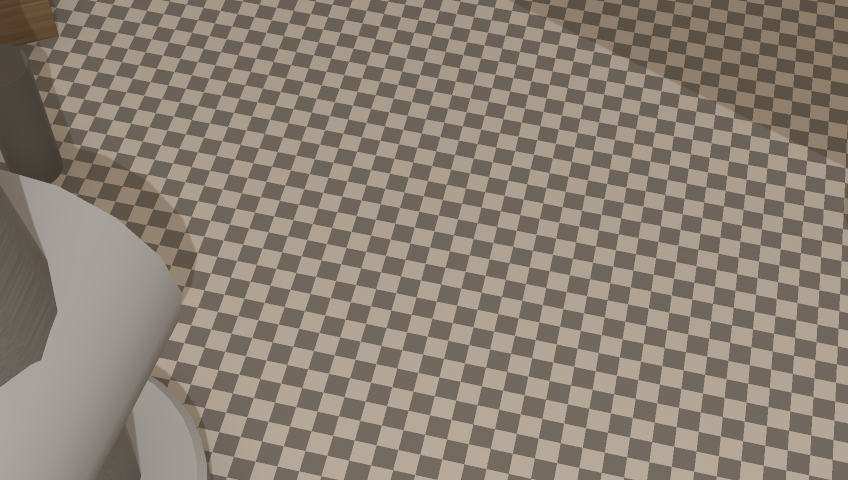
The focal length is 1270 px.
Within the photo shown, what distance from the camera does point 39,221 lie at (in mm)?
456

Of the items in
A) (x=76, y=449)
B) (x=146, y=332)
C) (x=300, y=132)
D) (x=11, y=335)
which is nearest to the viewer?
(x=11, y=335)

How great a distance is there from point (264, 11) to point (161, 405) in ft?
0.952

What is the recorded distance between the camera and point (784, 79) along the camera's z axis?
0.756 metres

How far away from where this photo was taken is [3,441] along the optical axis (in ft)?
1.385

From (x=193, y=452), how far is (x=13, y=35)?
31.2cm

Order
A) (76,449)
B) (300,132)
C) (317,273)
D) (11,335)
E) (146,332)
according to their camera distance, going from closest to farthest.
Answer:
(11,335) < (76,449) < (146,332) < (317,273) < (300,132)

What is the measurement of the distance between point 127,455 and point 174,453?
37 mm

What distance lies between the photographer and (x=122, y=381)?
46.9cm

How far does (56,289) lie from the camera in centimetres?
44.9

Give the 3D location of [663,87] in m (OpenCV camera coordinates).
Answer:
(0.141, -0.090, 0.750)

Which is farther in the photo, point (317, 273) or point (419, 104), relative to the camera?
point (419, 104)

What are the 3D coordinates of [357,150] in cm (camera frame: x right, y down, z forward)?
(-3.7, -5.0, 71.8)

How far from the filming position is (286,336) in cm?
64.8

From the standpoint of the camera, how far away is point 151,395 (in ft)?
1.928

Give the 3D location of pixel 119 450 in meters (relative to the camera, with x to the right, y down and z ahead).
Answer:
(-0.125, 0.087, 0.523)

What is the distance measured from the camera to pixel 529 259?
67.8 centimetres

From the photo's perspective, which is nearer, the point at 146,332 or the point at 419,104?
the point at 146,332

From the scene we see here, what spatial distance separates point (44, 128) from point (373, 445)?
243mm

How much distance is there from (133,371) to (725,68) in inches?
17.03

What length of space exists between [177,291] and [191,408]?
0.467 feet

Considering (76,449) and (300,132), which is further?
(300,132)

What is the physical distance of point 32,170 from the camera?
684mm
